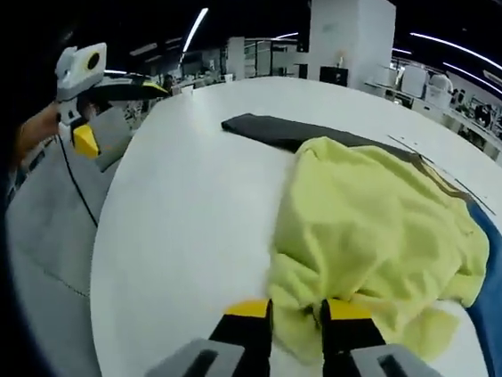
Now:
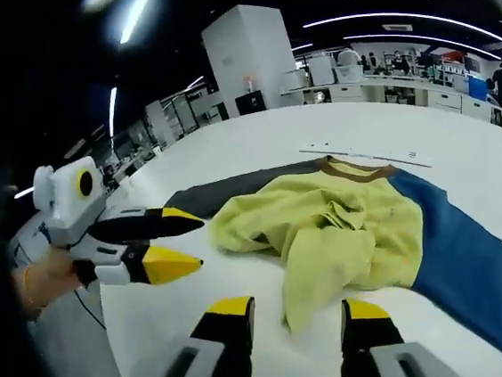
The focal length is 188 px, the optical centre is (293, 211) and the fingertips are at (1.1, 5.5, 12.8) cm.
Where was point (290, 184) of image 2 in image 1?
[384, 158]
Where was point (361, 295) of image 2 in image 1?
[430, 300]
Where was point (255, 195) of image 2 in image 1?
[347, 148]
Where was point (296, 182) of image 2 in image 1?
[391, 160]
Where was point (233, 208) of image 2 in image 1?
[321, 149]
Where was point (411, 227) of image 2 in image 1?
[480, 255]
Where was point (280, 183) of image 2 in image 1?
[374, 152]
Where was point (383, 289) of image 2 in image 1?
[447, 301]
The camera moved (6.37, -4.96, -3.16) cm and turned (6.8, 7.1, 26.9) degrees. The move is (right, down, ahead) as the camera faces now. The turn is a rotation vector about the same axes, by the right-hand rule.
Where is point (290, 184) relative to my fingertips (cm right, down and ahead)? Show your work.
Same point in image 1: (384, 158)
Lens distortion: too large to triangulate
Depth by eye ≈ 30.3 cm
Right of the camera = (x − centre x) × depth / focal length = (290 − 293) × 30.3 / 188 = -0.5 cm
Down from the camera = (y − centre y) × depth / focal length = (184 − 211) × 30.3 / 188 = -4.4 cm
From the fingertips = (right, down, depth) − fingertips = (-0.5, -4.4, 30.3) − (1.1, 5.5, 12.8) = (-1.6, -9.9, 17.5) cm
Between the fingers? no
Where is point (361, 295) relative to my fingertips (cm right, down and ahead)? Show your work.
Same point in image 1: (430, 300)
Lens distortion: too large to triangulate
Depth by eye ≈ 15.6 cm
Right of the camera ≈ 6.4 cm
Down from the camera ≈ 7.8 cm
From the fingertips = (right, down, depth) − fingertips = (6.4, 7.8, 15.6) − (1.1, 5.5, 12.8) = (5.3, 2.3, 2.8) cm
Between the fingers? no
